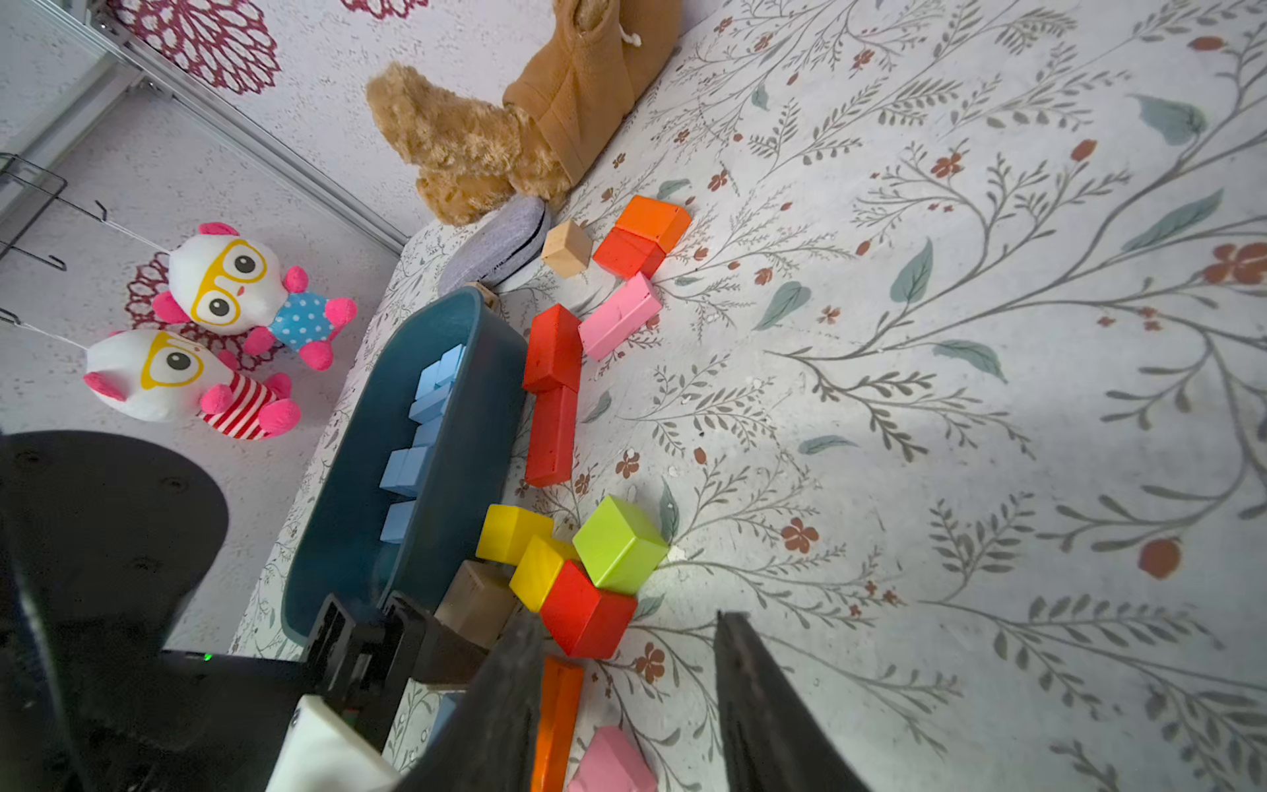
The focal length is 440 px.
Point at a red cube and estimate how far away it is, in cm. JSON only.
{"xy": [587, 617], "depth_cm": 20.2}
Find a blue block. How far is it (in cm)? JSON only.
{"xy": [429, 408], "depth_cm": 38.5}
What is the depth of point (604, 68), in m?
0.373
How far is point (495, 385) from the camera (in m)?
0.312
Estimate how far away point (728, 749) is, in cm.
8.5
